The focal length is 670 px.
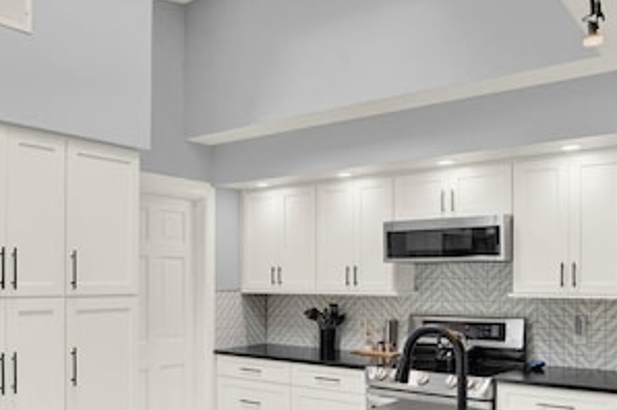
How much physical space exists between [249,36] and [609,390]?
3.16m

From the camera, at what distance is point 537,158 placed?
4133 millimetres

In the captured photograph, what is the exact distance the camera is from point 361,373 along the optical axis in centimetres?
440

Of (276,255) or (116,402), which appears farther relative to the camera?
(276,255)

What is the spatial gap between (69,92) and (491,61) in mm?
2247

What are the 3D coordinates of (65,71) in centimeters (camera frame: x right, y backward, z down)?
(-126, -344, -68)

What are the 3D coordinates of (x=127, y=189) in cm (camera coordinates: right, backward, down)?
(-103, -375, -8)

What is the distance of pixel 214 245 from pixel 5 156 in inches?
89.5

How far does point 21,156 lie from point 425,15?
2.37 m

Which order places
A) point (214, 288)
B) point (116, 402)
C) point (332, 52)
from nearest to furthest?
1. point (116, 402)
2. point (332, 52)
3. point (214, 288)

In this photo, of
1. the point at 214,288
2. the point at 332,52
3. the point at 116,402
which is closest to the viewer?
the point at 116,402

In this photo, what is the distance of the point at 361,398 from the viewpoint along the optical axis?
438cm

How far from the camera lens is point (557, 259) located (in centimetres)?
397

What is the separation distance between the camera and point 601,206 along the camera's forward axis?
3.87 metres

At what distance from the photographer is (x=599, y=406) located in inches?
140

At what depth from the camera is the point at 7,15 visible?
3.19 metres

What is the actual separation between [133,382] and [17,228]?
43.9 inches

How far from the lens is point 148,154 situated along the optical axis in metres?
4.83

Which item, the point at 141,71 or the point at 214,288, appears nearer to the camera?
the point at 141,71

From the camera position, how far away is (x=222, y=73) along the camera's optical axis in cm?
495

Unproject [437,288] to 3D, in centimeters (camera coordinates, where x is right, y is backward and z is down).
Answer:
(90, -478, 61)

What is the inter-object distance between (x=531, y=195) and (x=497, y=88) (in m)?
0.67

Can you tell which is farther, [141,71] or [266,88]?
[266,88]
